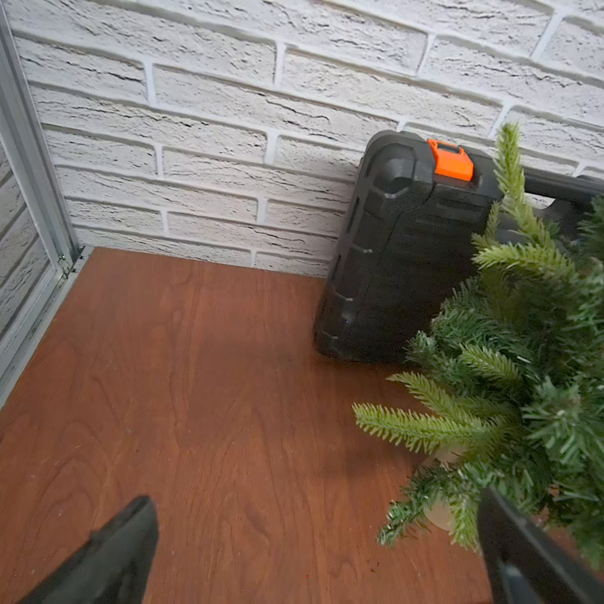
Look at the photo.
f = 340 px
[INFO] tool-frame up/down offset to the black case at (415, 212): Up by 0.9 in
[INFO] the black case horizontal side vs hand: Right
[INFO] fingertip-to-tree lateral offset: Right by 7.0 in
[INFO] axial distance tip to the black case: 10.0 in
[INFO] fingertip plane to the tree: 4.4 in
